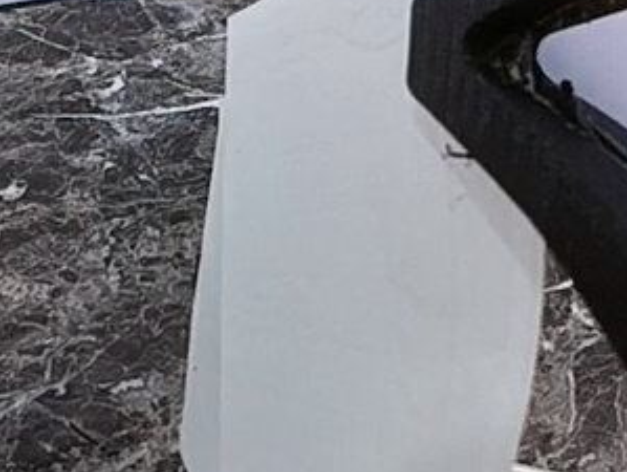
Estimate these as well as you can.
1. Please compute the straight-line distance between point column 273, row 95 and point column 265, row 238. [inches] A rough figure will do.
1
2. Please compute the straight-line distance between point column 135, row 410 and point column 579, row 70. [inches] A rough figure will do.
21
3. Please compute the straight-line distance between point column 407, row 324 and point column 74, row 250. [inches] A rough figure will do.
11
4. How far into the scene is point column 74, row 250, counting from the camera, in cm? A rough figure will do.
35
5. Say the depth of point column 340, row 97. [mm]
123
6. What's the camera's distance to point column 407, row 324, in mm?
109
